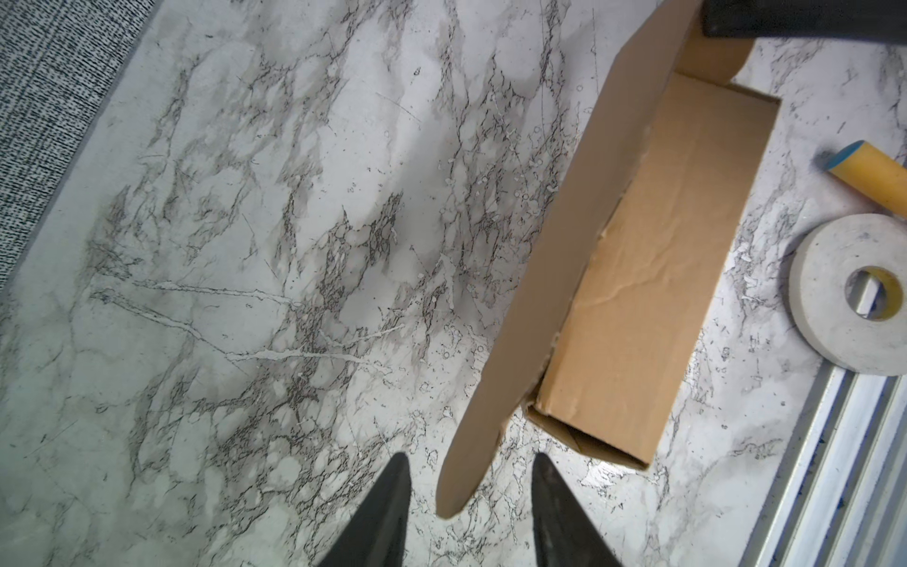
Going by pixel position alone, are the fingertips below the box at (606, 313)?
Yes
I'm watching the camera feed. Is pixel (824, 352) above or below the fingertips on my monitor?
Above
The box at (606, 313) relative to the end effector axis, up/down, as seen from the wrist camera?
Up: 2.3 centimetres
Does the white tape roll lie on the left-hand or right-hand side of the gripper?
Right
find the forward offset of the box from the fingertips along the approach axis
4.8 centimetres
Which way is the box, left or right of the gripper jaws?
Right
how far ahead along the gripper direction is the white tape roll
17.6 centimetres
